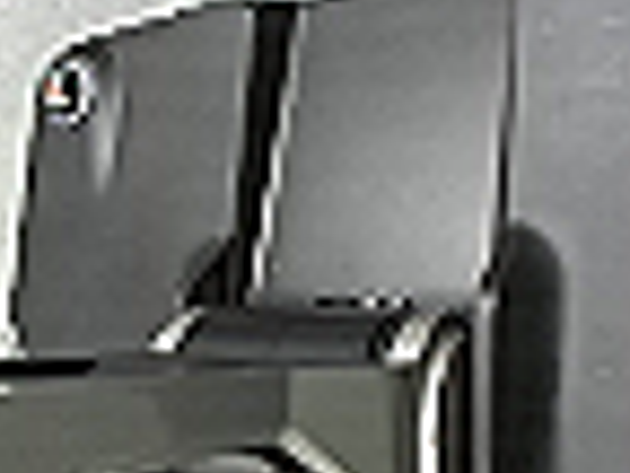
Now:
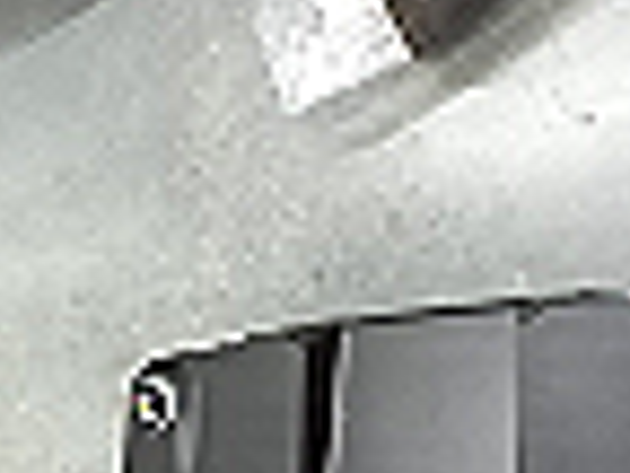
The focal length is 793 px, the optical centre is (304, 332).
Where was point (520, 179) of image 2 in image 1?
out of view
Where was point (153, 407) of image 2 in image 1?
[65, 92]
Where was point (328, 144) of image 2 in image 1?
out of view
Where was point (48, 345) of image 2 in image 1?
out of view
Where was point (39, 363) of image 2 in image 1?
out of view
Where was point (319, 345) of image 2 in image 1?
[273, 8]
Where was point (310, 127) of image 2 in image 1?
out of view
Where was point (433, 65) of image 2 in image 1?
out of view
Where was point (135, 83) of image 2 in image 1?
out of view
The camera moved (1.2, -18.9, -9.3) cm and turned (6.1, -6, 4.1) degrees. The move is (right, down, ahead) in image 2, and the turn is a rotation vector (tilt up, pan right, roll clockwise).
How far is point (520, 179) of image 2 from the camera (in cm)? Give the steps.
Match in image 1: out of view, so can't triangulate
Depth ≈ 86.0 cm
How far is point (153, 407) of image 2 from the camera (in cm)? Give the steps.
Match in image 1: (65, 92)
Lens distortion: small
With the camera's turn undone = (65, 92) rotated by (-6.1, 6, -4.1) degrees = (145, 200)
Shift in y = 200 − 407 = -207 px
Pixels from centre = 200 − 332 = -132 px
Depth = (focal length × move down − pixels from centre × move ahead) ÷ shift = (793 × (-18.9) − (-132) × (-9.3)) ÷ (-207) = (-14987.7 − 1227.6) ÷ (-207) = -16215.3 ÷ (-207) = 78.3 cm
